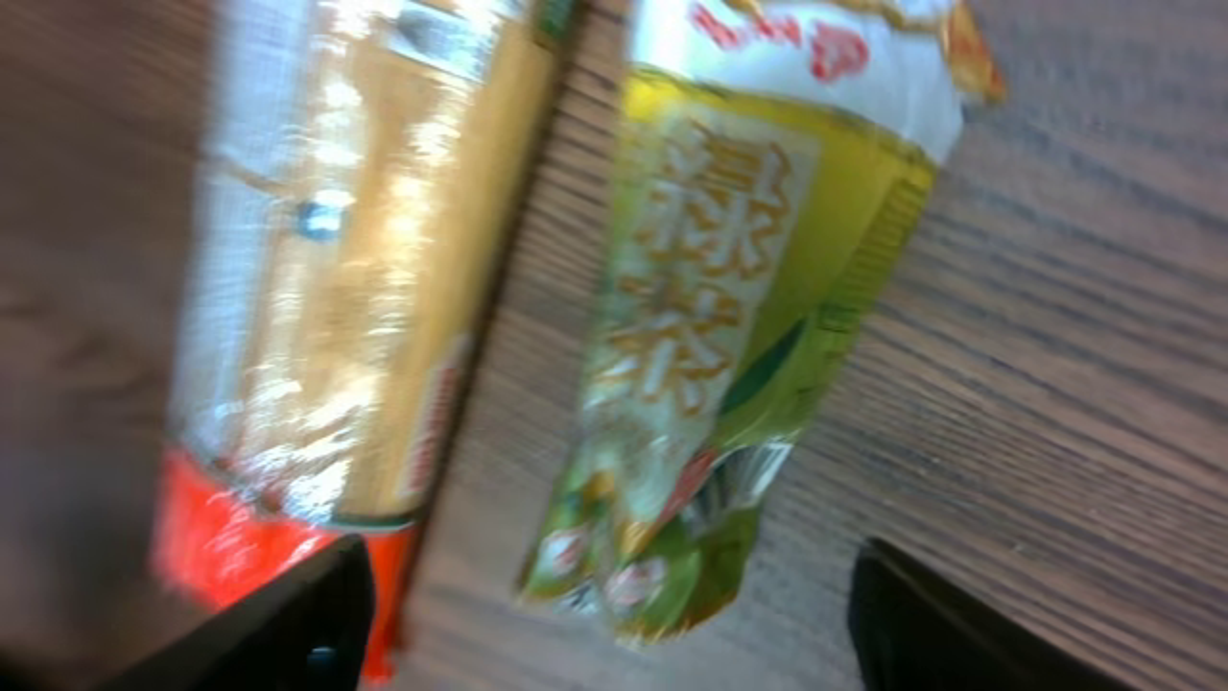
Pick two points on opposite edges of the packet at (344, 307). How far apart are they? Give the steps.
Physical size ≈ 7.7 cm
Endpoints: (194, 270), (472, 339)
Apparent size = √((472 − 194)² + (339 − 270)²) = 286 px
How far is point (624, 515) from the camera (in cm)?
11.4
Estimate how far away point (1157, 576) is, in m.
0.130
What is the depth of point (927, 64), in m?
0.099
